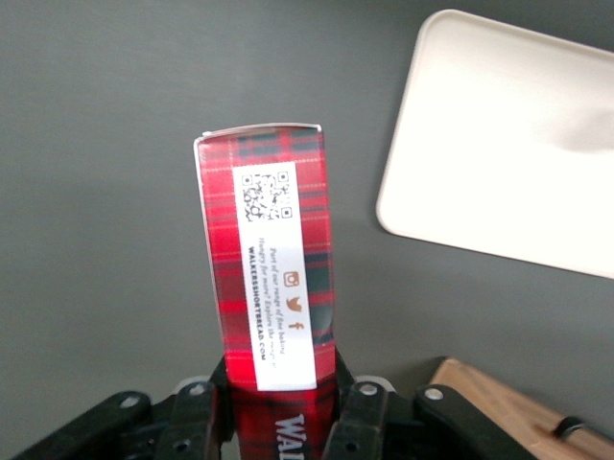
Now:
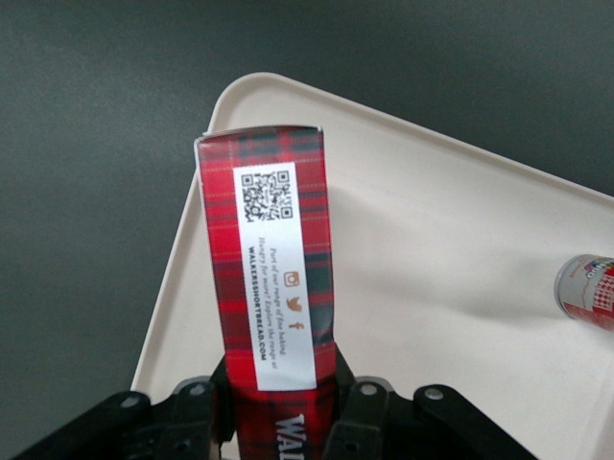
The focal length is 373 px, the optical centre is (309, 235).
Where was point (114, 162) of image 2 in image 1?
[359, 73]
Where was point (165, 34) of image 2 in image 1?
out of view
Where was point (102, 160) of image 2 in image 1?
[352, 72]
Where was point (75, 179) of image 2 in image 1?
[338, 85]
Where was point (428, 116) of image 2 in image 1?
[540, 25]
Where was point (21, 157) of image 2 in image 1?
[309, 74]
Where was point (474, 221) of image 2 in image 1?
[567, 91]
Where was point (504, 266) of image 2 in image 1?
[586, 118]
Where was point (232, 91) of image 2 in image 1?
[428, 22]
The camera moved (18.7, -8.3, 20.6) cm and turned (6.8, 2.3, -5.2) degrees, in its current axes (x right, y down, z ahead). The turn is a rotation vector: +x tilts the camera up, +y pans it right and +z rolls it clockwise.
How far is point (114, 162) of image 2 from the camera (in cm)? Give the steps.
In image 1: (359, 73)
Lens distortion: small
Without the rotation = (359, 73) rotated by (-6.8, -2.3, 5.2) degrees = (354, 128)
Parallax in x = 354 - 114 = 240 px
Pixels from centre = 354 - 309 = 45 px
Depth = (focal length × move right - pixels from centre × move ahead) / parallax = (373 × 18.7 - 45 × 20.6) / 240 = (6975.1 - 927) / 240 = 6048.1 / 240 = 25.2 cm
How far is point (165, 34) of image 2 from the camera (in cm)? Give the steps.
In image 1: out of view, so can't triangulate
Depth ≈ 24.6 cm
